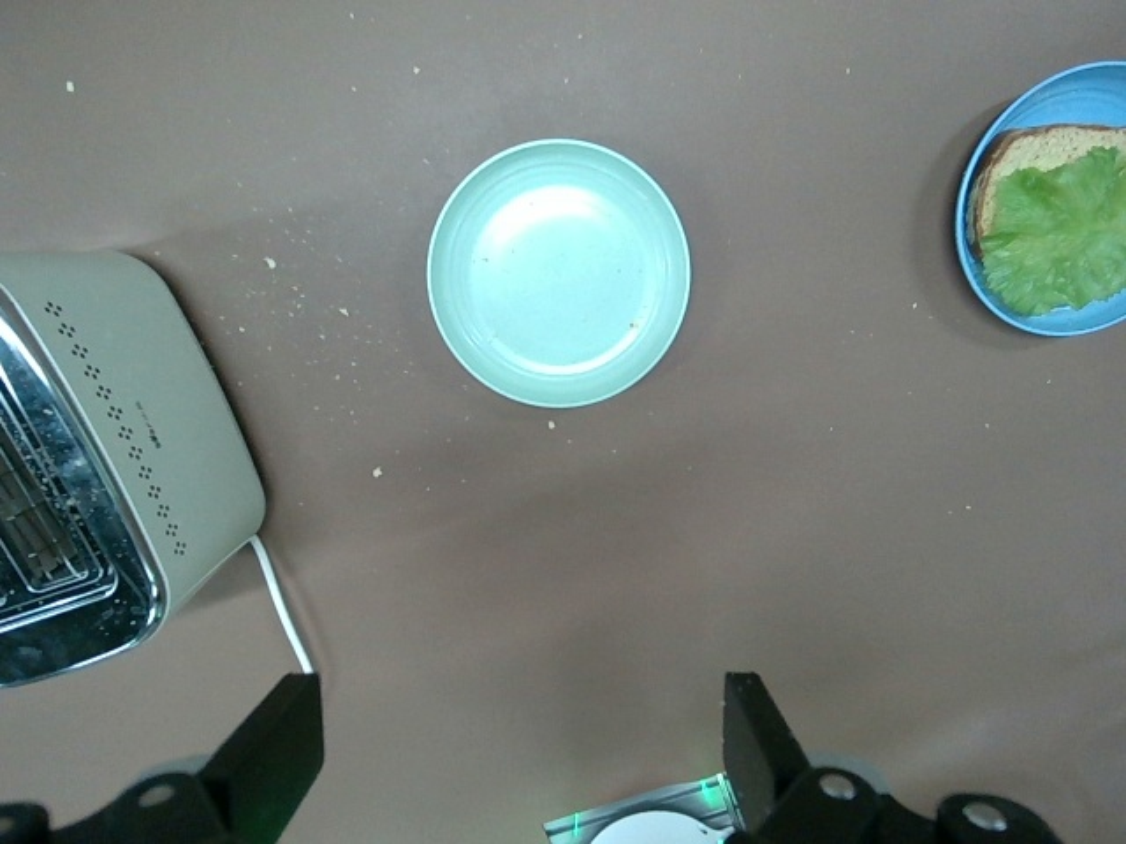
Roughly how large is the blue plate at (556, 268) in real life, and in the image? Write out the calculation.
True size ≈ 19.8 cm
Opposite edges: (558, 139), (558, 407)
Size in pixels = 407 - 139 = 268 px
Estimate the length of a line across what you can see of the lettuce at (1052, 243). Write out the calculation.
True size ≈ 10.4 cm
Opposite edges: (1052, 169), (1052, 308)
Size in pixels = 308 - 169 = 139 px
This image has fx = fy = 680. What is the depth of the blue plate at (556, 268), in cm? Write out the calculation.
Depth = focal length × true size / size in pixels = 680 × 19.8 / 268 = 50.2 cm
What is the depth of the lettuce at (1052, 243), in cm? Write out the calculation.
Depth = focal length × true size / size in pixels = 680 × 10.4 / 139 = 50.9 cm
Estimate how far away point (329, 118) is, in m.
0.496
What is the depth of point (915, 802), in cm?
67.9
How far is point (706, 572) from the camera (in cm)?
60.3
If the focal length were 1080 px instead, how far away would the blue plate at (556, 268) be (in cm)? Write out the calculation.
Depth = focal length × true size / size in pixels = 1080 × 19.8 / 268 = 79.8 cm
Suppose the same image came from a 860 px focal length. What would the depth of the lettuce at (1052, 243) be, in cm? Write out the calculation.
Depth = focal length × true size / size in pixels = 860 × 10.4 / 139 = 64.3 cm
